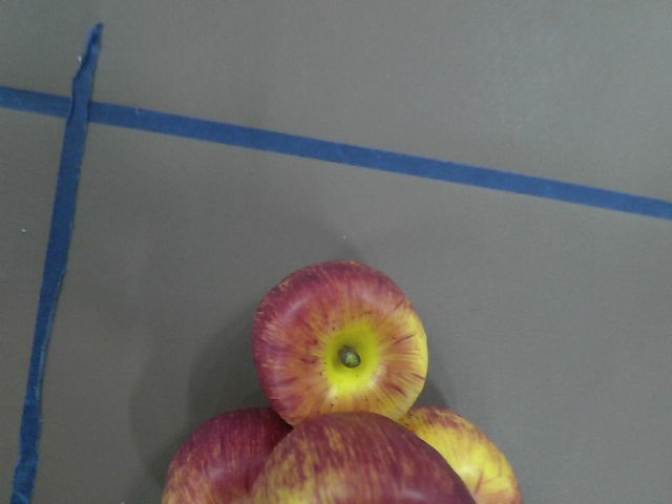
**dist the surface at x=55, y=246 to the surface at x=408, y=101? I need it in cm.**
18.0

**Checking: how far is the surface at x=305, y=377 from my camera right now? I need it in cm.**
17.5

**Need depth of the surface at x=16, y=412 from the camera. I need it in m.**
0.221

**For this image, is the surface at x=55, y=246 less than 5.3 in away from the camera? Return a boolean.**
false

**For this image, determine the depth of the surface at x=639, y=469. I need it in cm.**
25.4

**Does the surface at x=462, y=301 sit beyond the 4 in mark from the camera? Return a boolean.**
true

